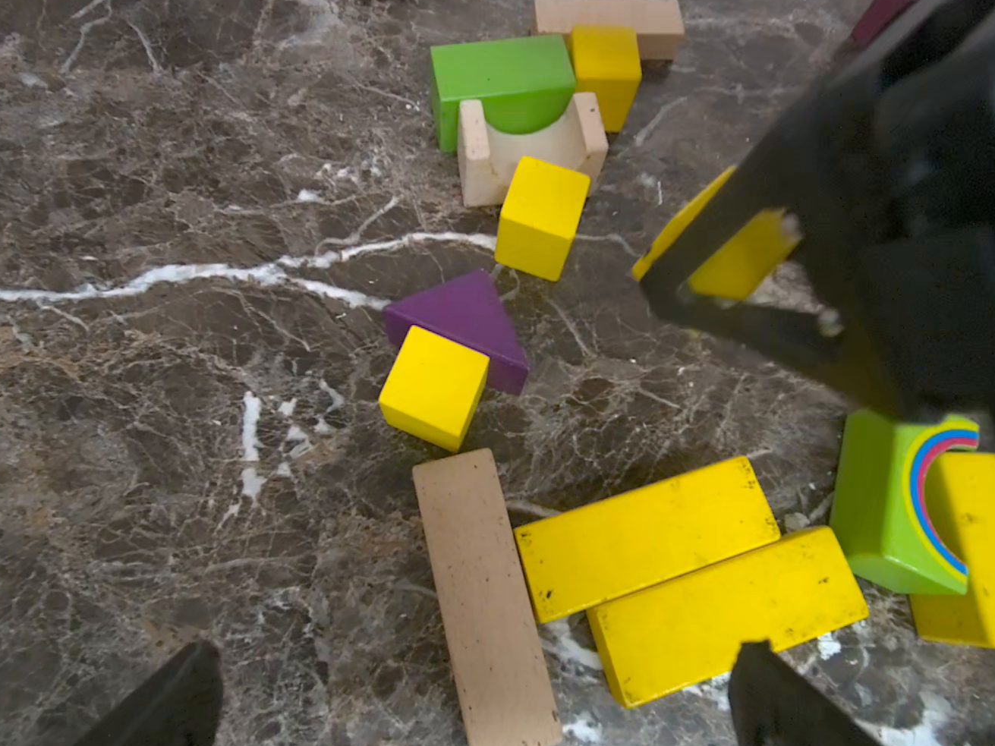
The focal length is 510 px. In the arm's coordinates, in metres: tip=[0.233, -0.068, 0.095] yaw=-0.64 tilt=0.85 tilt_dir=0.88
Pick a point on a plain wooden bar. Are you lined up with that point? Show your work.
Plain wooden bar: at (483, 606)
Going straight down, the gripper lands at: (458, 639)
Error right in the picture ≈ 0.008 m
Error up in the picture ≈ 0.010 m
Picture right, in the arm's axes = (cos(yaw), sin(yaw)) = (cos(-0.64), sin(-0.64)) = (0.802, -0.597)
Picture up, in the arm's axes = (-sin(yaw), cos(yaw)) = (0.597, 0.802)
Move = error right * picture right + error up * picture up = 0.008 * (0.802, -0.597) + 0.010 * (0.597, 0.802) = (0.012, 0.003) m
New position = tip + move = (0.233, -0.068) + (0.012, 0.003) = (0.245, -0.065) m
Length of the move = sqrt(0.012^2 + 0.003^2) = 0.012 m
Lined up (within 0.02 m)? 0.012 < 0.02, so yes
